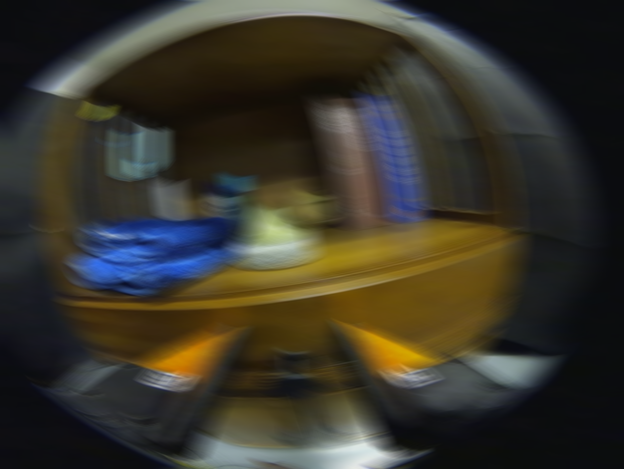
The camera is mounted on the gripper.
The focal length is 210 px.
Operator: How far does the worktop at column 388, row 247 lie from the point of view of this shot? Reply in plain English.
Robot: The z-distance from the camera to the worktop at column 388, row 247 is 193 millimetres.
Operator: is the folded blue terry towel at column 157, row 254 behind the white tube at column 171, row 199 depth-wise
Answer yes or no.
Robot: no
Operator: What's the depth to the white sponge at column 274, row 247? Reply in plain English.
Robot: The camera depth at the white sponge at column 274, row 247 is 185 millimetres.
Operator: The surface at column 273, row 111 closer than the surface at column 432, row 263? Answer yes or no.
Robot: no
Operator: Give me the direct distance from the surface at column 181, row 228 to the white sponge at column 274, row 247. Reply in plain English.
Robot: Measured in 3D, the distance from the surface at column 181, row 228 to the white sponge at column 274, row 247 is 109 millimetres.
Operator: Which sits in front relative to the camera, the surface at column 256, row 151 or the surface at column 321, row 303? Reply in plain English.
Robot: Of the surface at column 256, row 151 and the surface at column 321, row 303, the shallower in depth is the surface at column 321, row 303.
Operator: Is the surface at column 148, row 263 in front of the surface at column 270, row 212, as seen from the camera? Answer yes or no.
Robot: yes
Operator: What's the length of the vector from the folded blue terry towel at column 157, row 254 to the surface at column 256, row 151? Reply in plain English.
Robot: The distance separating the folded blue terry towel at column 157, row 254 and the surface at column 256, row 151 is roughly 395 millimetres.
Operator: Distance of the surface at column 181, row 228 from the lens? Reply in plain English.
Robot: Seen from the camera, the surface at column 181, row 228 lies at a depth of 198 millimetres.
